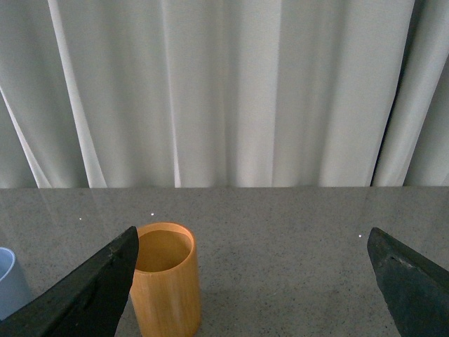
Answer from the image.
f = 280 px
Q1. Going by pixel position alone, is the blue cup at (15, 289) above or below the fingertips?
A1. Below.

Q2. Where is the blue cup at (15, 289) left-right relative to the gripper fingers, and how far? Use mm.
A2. Left: 248 mm.

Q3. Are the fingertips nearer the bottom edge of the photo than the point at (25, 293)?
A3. No.

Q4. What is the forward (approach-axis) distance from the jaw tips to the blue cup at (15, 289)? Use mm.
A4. About 130 mm.

